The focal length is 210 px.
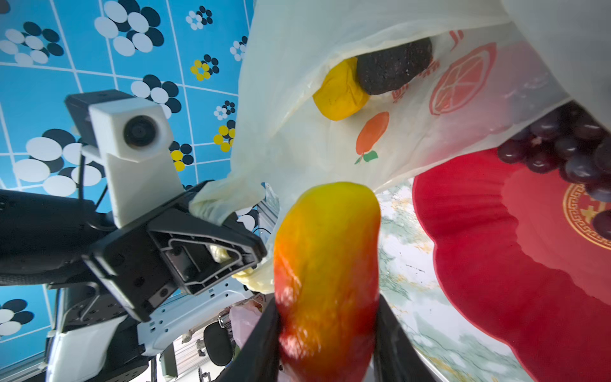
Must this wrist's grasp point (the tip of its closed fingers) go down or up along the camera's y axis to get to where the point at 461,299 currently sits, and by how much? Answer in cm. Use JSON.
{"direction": "down", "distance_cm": 4.9}

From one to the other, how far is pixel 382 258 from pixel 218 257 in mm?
252

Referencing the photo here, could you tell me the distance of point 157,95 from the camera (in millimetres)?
532

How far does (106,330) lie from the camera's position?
0.26 m

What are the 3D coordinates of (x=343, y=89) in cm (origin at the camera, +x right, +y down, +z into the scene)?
(2.6, -11.0, 26.1)

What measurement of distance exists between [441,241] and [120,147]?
0.26 metres

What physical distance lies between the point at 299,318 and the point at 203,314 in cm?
44.6

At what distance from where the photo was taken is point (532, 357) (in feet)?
0.54

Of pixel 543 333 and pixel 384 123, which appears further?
pixel 384 123

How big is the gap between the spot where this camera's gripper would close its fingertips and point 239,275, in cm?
9.3

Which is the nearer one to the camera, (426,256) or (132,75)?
(426,256)

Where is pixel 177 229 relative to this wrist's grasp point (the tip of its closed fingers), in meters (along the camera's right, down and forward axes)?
(-0.098, -0.022, 0.051)

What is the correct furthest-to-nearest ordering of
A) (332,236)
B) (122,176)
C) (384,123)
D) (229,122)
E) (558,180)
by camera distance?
(229,122)
(384,123)
(558,180)
(122,176)
(332,236)

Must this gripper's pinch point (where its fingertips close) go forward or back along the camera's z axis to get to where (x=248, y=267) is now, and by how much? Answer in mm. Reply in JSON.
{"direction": "forward", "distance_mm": 54}

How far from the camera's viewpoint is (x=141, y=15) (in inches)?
18.77

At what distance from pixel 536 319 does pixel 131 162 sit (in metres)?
0.33

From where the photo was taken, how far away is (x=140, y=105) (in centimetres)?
13.3

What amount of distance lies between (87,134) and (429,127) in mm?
249

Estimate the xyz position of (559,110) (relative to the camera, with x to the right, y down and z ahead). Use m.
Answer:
(0.142, -0.043, 0.128)

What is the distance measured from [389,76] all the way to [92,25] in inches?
24.40

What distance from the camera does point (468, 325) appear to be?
0.810 feet

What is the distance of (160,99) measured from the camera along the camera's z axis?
539 mm

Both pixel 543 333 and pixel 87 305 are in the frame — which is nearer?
pixel 543 333

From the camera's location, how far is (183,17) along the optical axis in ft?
1.71

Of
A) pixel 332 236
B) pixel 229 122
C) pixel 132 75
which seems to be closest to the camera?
pixel 332 236

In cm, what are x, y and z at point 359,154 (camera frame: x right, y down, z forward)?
(4.7, -3.8, 27.2)

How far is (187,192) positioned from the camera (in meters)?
0.19
